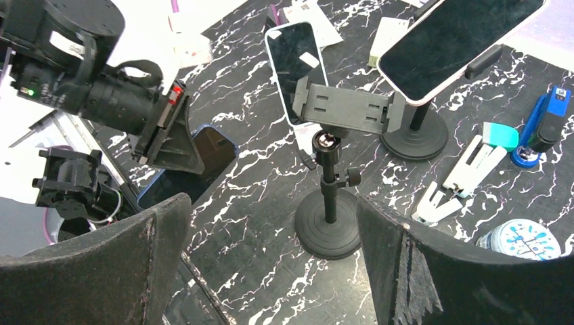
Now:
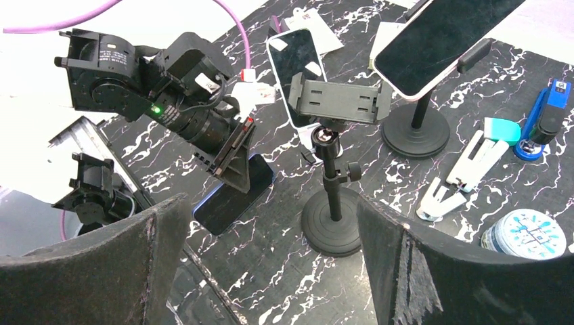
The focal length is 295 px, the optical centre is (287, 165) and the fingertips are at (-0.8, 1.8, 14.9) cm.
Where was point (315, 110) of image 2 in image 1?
[320, 116]
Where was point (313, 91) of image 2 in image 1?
[319, 96]
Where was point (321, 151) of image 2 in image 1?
[321, 156]
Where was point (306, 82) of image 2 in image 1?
[311, 86]
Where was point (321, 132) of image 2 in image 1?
[322, 137]
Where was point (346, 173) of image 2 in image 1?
[345, 178]
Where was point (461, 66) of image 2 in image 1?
[469, 73]
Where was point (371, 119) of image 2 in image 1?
[379, 130]
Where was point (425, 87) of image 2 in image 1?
[431, 92]
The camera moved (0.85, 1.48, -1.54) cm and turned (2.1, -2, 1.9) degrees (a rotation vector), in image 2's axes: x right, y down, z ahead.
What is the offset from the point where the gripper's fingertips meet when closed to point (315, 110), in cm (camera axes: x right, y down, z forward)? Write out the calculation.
In image 1: (320, 116)
Lens distortion: small
Without the rotation = (320, 116) rotated by (-2.1, 2, -1.9) degrees = (329, 126)
Disparity in y = 126 - 110 = 16 px
Pixels from centre = 126 - 165 = -39 px
Depth = (focal length * move down - pixels from centre * move ahead) / disparity = (295 * 1.48 - (-39) * (-1.54)) / 16 = (436.6 - 60.06) / 16 = 376.54 / 16 = 23.5 cm
Right of the camera = (x - centre x) * depth / focal length = (315 - 287) * 23.5 / 295 = 2.2 cm
Down from the camera = (y - centre y) * depth / focal length = (110 - 165) * 23.5 / 295 = -4.4 cm
Offset = (right, down, depth) - fingertips = (2.2, -4.4, 23.5) - (-0.8, 1.8, 14.9) = (3.0, -6.2, 8.6) cm
Between the fingers? no
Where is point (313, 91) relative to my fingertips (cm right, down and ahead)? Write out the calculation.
In image 1: (319, 96)
Lens distortion: small
Without the rotation = (319, 96) rotated by (-2.1, 2, -1.9) degrees = (327, 106)
Disparity in y = 106 - 91 = 15 px
Pixels from centre = 106 - 165 = -59 px
Depth = (focal length * move down - pixels from centre * move ahead) / disparity = (295 * 1.48 - (-59) * (-1.54)) / 15 = (436.6 - 90.86) / 15 = 345.74 / 15 = 23.0 cm
Right of the camera = (x - centre x) * depth / focal length = (313 - 287) * 23.0 / 295 = 2.0 cm
Down from the camera = (y - centre y) * depth / focal length = (91 - 165) * 23.0 / 295 = -5.8 cm
Offset = (right, down, depth) - fingertips = (2.0, -5.8, 23.0) - (-0.8, 1.8, 14.9) = (2.8, -7.6, 8.1) cm
Between the fingers? no
